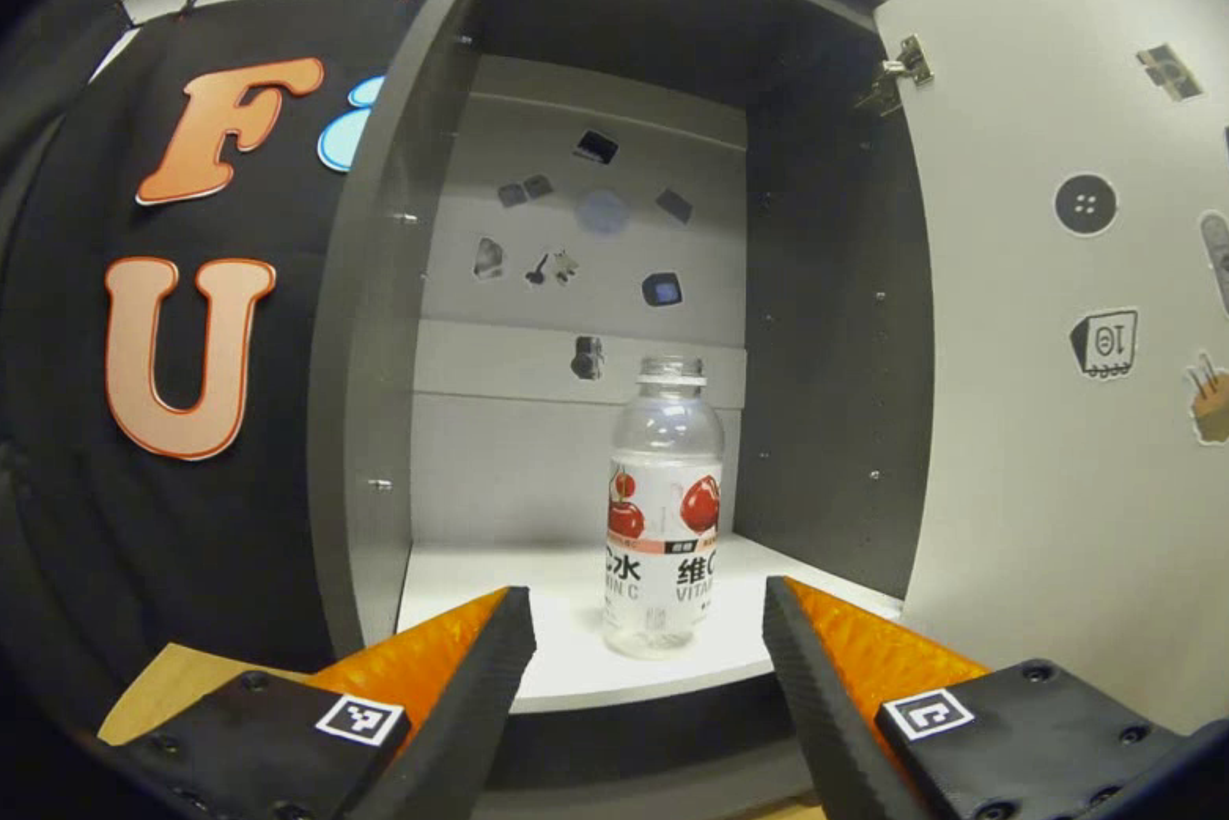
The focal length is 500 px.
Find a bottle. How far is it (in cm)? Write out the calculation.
Location: (655, 531)
Endpoints: (607, 503), (720, 511)
Span in the image = √((720 - 607)² + (511 - 503)²) = 113 px
True span ≈ 6.1 cm
Distance = focal length · true span / span in the image = 500 · 6.1 / 113 = 27.0 cm
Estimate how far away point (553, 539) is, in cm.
47.4
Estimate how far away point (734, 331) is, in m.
0.559
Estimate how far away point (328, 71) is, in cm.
56.6
